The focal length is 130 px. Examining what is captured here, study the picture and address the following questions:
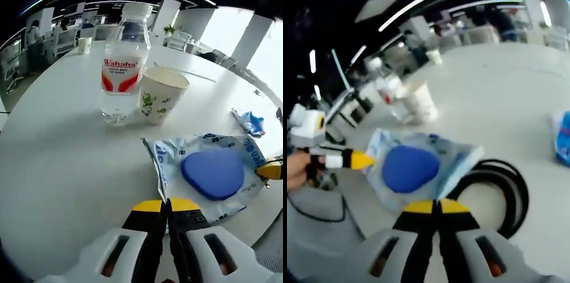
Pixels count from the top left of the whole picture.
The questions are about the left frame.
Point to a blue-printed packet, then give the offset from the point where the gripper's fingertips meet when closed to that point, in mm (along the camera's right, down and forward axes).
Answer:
(172, 167), offset (20, -23, 22)

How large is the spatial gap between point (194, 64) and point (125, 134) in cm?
64.0

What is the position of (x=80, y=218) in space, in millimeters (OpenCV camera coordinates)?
(-74, 85, 110)

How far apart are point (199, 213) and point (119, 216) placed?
0.295 feet

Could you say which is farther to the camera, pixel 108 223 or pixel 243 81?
pixel 243 81

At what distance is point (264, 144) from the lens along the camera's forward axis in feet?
0.82

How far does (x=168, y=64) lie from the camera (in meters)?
0.45

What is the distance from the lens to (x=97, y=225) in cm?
10.9

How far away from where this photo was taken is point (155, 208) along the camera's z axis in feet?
0.28

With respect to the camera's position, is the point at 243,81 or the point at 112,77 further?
the point at 243,81

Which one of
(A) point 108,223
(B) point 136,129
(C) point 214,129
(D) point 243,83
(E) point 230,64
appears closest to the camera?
(A) point 108,223

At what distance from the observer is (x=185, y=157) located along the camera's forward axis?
153 mm

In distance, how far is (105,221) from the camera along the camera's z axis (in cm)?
11.4

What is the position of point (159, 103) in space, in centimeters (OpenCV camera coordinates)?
(2.5, -5.5, 17.3)

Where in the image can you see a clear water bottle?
(120,64)

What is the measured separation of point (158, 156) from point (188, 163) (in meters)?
0.04

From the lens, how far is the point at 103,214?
118 mm

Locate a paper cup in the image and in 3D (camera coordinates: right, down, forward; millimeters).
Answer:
(158,94), at (22, -64, 162)

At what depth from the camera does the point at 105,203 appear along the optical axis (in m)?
0.13
